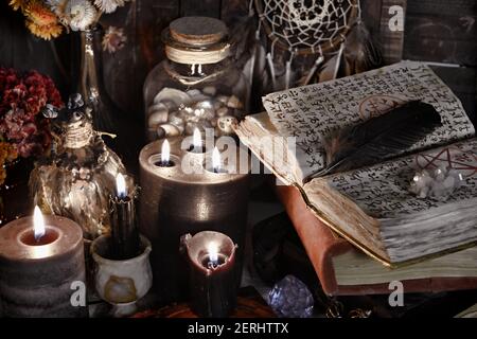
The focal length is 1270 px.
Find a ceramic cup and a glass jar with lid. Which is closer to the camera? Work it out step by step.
Ceramic cup: pixel (121, 277), depth: about 112.8 cm
Glass jar with lid: pixel (194, 82), depth: about 126.0 cm
Depths: 112.8 < 126.0
Closer: ceramic cup
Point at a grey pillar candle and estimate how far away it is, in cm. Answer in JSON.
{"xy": [186, 212], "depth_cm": 115.6}
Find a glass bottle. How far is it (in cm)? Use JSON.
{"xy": [105, 102], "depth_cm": 131.7}
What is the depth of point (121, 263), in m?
1.121
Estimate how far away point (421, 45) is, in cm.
132.1
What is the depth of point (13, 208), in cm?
124.8
